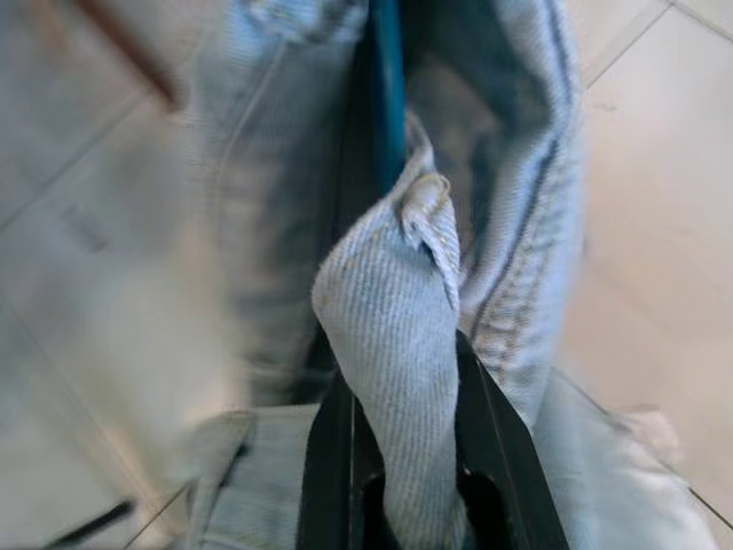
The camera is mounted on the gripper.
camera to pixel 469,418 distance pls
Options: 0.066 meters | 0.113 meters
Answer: 0.066 meters
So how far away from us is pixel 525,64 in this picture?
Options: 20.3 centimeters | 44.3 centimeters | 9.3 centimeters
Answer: 9.3 centimeters
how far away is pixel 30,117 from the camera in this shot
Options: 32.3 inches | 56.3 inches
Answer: 32.3 inches
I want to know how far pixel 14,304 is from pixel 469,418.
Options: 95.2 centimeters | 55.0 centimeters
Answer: 95.2 centimeters
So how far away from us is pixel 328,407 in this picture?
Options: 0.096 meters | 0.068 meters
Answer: 0.068 meters
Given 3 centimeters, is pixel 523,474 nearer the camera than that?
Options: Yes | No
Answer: No
